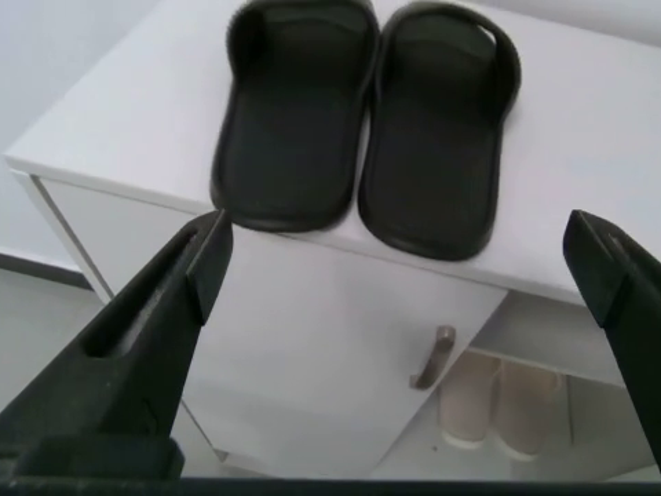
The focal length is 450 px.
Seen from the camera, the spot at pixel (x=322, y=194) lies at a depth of 272 millimetres.
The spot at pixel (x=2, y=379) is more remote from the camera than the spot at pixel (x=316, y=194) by 733 millimetres.
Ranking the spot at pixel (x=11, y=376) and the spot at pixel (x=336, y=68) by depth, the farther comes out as the spot at pixel (x=11, y=376).
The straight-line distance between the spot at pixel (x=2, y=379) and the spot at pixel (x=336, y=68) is 1053 millimetres.
